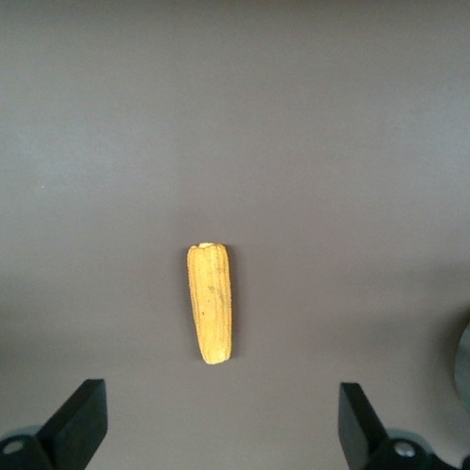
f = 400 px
the corn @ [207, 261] horizontal side vs hand	left
tool-frame up/down offset to the corn (millimeters)	6 up
the corn forward separation from fingertips along the tool axis (millimeters)	319
